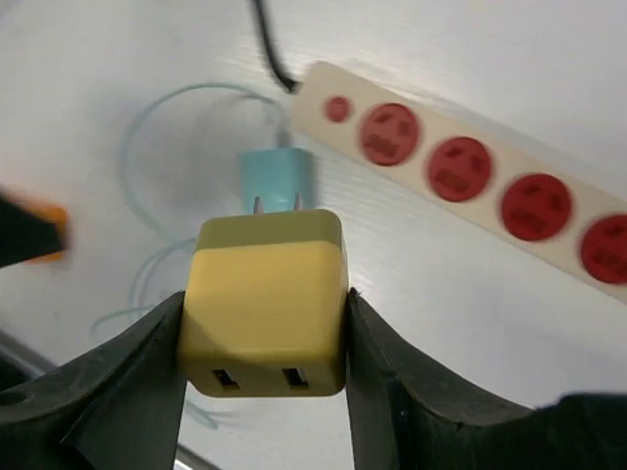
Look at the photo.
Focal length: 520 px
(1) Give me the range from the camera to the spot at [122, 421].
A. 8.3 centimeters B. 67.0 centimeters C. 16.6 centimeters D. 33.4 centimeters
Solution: A. 8.3 centimeters
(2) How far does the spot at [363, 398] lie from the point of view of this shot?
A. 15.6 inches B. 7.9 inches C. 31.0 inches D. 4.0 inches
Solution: D. 4.0 inches
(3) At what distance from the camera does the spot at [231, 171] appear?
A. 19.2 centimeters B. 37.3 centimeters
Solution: B. 37.3 centimeters
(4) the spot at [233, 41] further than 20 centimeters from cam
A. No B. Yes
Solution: B. Yes
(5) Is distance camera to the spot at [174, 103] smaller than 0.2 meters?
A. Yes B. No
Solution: B. No
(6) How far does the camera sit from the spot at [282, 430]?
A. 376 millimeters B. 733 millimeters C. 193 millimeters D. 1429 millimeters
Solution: A. 376 millimeters
